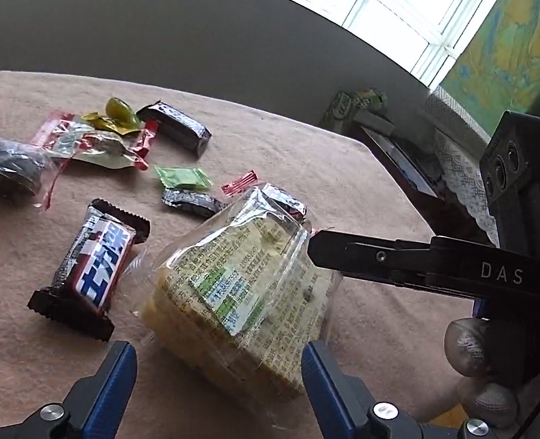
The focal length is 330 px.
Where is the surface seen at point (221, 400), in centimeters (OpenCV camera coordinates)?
(-2.1, 8.5, 13.8)

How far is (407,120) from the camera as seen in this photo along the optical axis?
118.7cm

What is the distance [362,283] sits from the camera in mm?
265

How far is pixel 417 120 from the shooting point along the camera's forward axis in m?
1.20

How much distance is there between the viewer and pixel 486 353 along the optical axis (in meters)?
0.14

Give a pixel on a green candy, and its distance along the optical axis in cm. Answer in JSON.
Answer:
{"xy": [184, 178], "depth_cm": 24.8}

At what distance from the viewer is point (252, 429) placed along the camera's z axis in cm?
13.4

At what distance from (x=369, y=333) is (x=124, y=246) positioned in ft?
0.58

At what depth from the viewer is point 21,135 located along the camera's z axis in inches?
8.02

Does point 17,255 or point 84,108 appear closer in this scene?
point 17,255

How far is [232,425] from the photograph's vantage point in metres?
0.13

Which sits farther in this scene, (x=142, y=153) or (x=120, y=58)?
(x=120, y=58)

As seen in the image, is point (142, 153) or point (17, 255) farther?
point (142, 153)

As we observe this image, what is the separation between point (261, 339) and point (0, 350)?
4.58 inches

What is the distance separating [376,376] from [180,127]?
0.26m

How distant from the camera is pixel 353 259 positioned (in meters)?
0.15

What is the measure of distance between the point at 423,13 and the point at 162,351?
7.553ft

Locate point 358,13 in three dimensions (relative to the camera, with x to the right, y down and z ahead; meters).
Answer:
(0.532, -1.158, 1.566)
